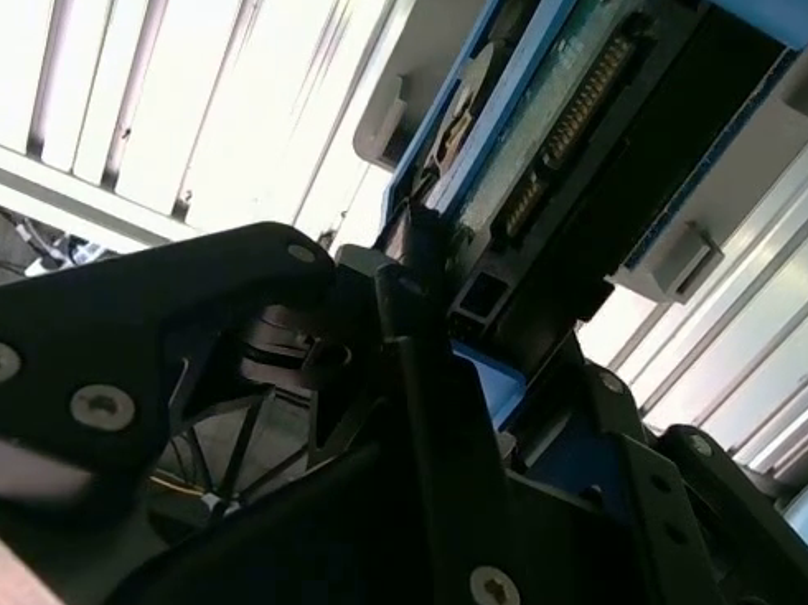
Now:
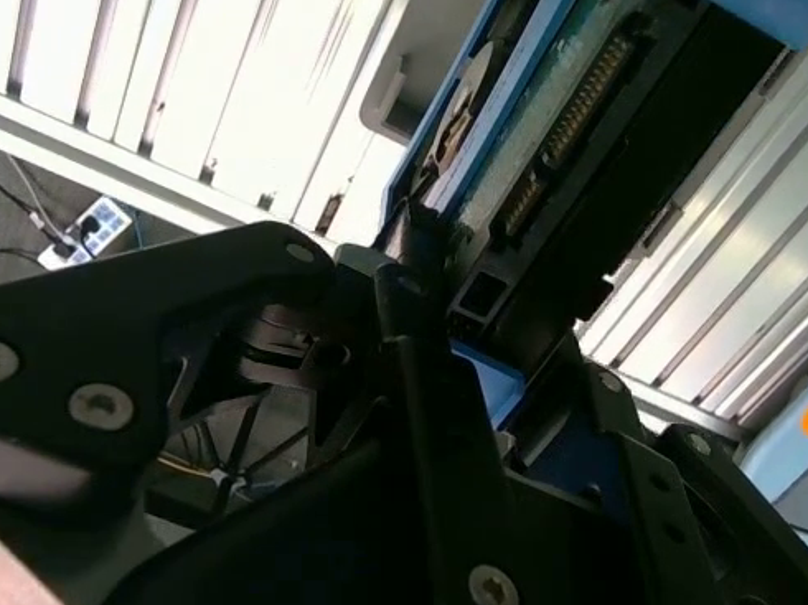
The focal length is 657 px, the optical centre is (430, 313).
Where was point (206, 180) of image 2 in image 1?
[180, 216]
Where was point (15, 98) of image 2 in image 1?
out of view
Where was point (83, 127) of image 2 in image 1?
[37, 157]
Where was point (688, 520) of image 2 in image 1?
on the gripper
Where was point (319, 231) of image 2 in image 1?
hidden
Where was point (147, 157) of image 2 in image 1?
[112, 190]
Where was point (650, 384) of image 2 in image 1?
hidden
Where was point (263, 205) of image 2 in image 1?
hidden
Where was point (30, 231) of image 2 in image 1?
[17, 244]
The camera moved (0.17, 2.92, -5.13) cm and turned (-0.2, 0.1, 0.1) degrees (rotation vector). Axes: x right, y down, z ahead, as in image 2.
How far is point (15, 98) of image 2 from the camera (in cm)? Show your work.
Same point in image 1: out of view, so can't triangulate
Estimated depth ≈ 39.3 cm
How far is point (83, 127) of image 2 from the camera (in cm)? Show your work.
Same point in image 1: (37, 157)
Lens distortion: small
Without the rotation = (37, 157) rotated by (0.2, -0.1, -0.1) degrees = (35, 155)
Shift in x = 35 − 83 = -48 px
Pixels from centre = 35 − 430 = -395 px
Depth = (focal length × move right − pixels from centre × move ahead) / shift = (657 × 0.17 − (-395) × (-5.13)) / (-48) = (111.69 − 2026.35) / (-48) = -1914.66 / (-48) = 39.9 cm
